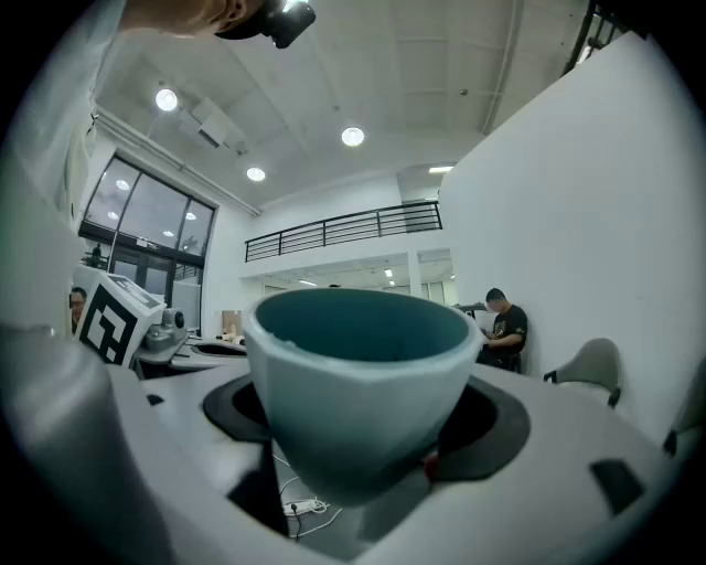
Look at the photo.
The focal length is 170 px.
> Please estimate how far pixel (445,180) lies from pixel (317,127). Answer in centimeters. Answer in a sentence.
The real-world distance between pixel (445,180) and pixel (317,127) is approximately 330.1 centimeters.
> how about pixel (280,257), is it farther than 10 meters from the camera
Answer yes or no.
no
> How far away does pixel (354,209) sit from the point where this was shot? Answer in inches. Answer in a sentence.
From the viewpoint of this photo, pixel (354,209) is 169.7 inches away.
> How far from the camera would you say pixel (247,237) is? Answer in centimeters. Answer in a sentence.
From the viewpoint of this photo, pixel (247,237) is 525.2 centimeters away.
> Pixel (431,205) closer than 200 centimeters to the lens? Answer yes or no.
no
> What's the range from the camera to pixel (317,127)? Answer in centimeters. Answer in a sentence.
Relative to the camera, pixel (317,127) sits at a depth of 322.9 centimeters.
